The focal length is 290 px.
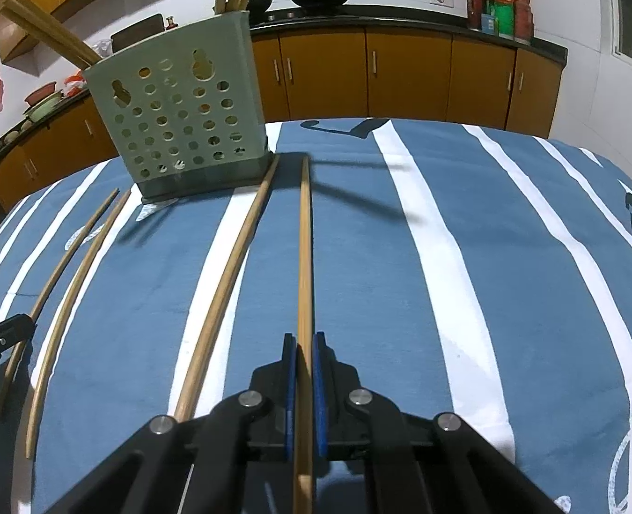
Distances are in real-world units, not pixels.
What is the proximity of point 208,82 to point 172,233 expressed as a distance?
116 millimetres

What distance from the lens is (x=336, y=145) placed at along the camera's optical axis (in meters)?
0.28

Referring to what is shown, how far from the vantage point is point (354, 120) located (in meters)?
0.32

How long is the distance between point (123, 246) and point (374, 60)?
1.31 meters

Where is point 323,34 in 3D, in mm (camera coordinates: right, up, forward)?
(46, 975, 982)

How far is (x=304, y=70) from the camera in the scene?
3.638 feet

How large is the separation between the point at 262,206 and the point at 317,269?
76 mm

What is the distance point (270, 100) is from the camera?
121.8cm

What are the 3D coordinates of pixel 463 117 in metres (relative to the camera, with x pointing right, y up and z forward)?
(0.777, 0.735, 1.239)

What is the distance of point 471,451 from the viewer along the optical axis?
52mm

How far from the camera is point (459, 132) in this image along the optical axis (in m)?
0.30

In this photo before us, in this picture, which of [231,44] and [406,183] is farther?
[406,183]

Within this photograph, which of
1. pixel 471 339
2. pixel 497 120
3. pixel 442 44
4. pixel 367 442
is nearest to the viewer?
pixel 367 442

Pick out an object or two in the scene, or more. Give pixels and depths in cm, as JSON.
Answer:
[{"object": "green holder", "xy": [183, 125], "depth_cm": 18.8}, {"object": "table", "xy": [516, 271], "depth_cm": 15.3}]

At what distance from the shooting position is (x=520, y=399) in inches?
3.93

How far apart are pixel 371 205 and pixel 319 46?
1.22 metres

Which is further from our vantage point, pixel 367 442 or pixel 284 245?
pixel 284 245

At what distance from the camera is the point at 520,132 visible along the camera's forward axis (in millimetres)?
1239
